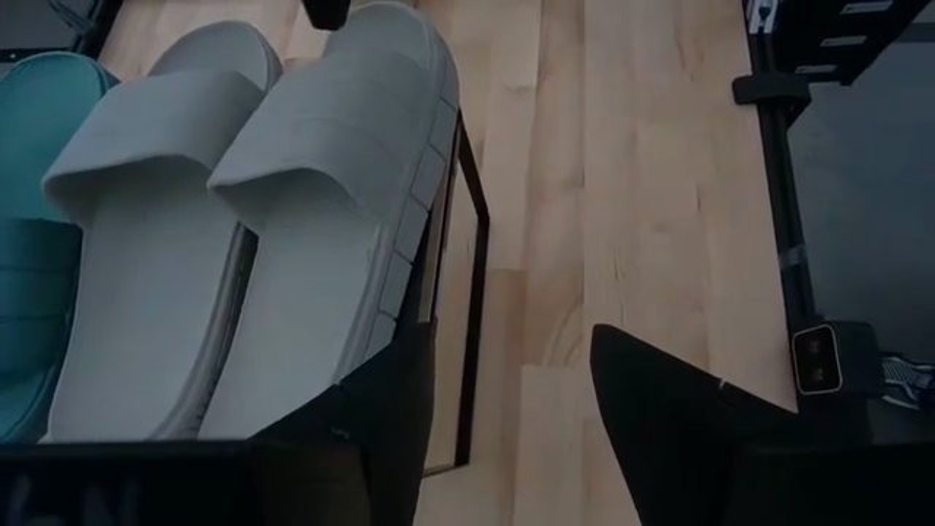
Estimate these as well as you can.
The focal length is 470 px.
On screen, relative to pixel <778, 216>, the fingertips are lower.
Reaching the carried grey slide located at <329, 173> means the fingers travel 66 millimeters left, 27 millimeters up and 89 millimeters forward.
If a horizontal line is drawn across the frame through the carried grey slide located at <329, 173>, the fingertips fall below it.
